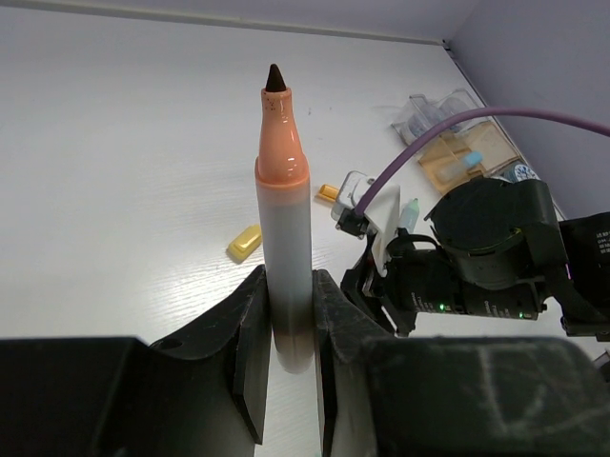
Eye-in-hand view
How much extra distance from the camera does the spot at (471, 88) have compared with the spot at (229, 103)?
291 mm
How far is the spot at (471, 88) to the spot at (392, 317)?
695 mm
Guess how far the spot at (490, 290) is from the lens.
268 mm
How far into the scene is the spot at (392, 317), counting from the camera?
320 mm
Tell me if the spot at (500, 72) is beyond 2000 mm from the camera. (Y/N)
N
Compute the depth of the spot at (237, 136) in camera coordinates.
502 mm
